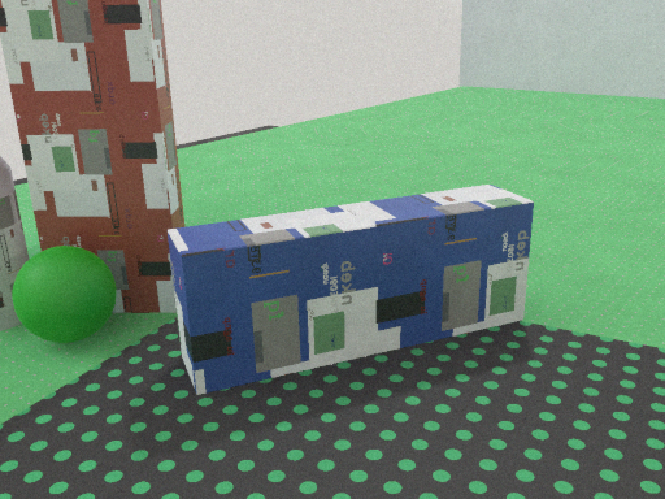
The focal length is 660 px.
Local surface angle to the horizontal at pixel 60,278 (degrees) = 50 degrees
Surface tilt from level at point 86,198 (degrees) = 90 degrees
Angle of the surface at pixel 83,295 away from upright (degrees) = 15 degrees
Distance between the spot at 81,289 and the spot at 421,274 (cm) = 22.2 centimetres
